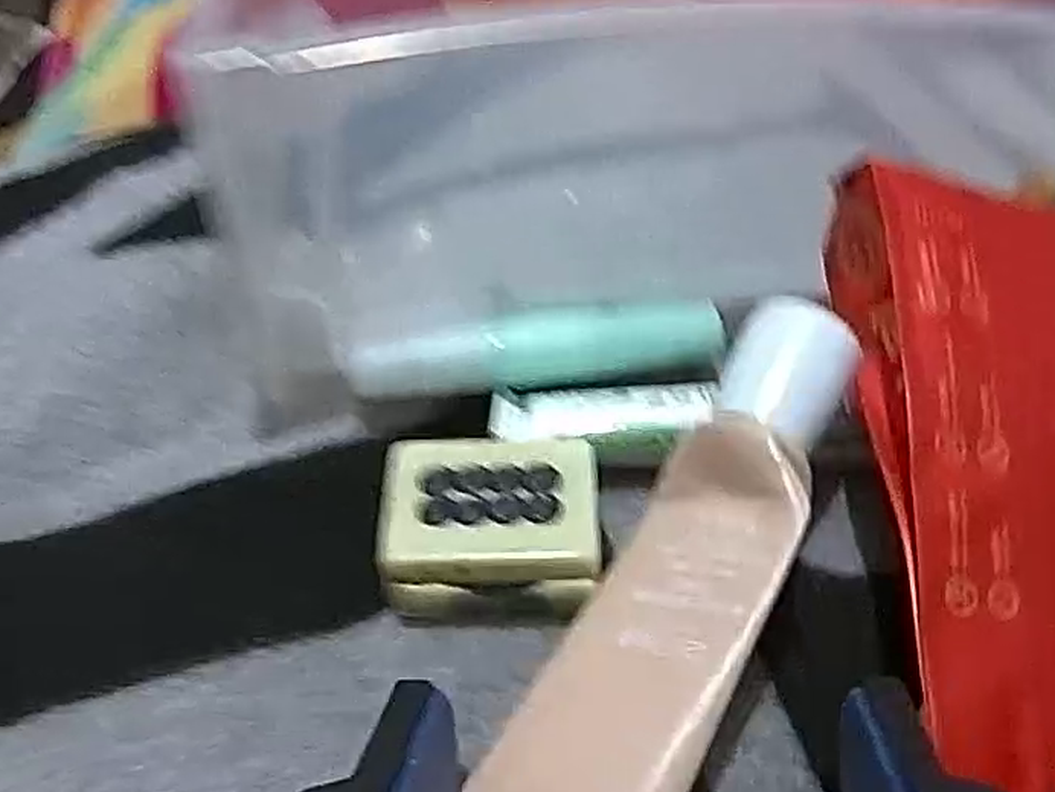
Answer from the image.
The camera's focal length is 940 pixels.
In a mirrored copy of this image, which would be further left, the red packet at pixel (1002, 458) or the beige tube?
the red packet
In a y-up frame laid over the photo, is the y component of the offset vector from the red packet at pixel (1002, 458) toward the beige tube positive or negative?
negative
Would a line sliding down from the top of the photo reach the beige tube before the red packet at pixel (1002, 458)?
no
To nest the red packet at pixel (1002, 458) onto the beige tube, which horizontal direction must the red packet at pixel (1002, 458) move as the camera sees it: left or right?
left
